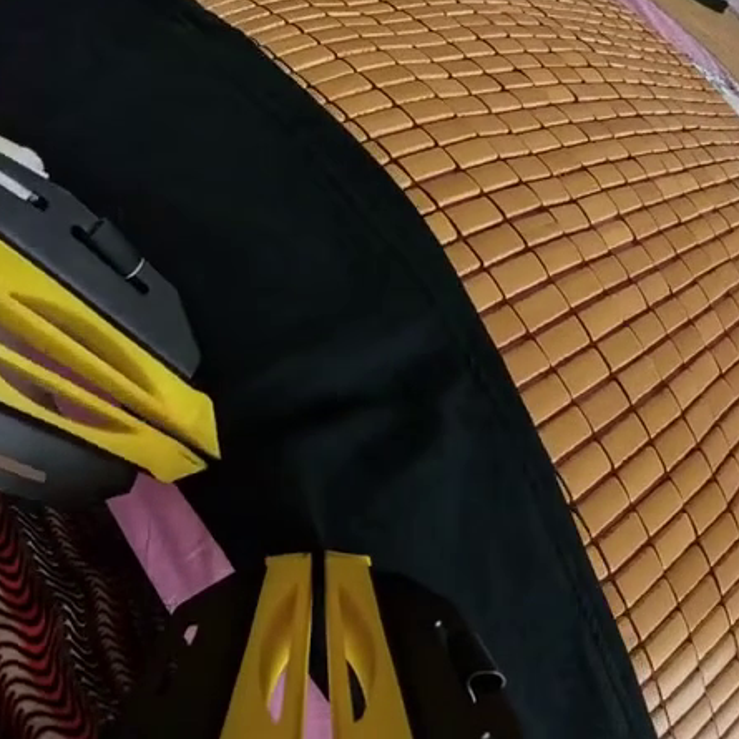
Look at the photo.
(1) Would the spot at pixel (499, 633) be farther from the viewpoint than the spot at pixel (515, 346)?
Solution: nope
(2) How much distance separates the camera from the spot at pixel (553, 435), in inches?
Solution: 11 inches
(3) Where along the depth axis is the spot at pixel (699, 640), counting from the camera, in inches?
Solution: 10 inches
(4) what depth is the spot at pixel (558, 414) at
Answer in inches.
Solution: 11 inches
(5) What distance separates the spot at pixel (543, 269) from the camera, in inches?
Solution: 13 inches
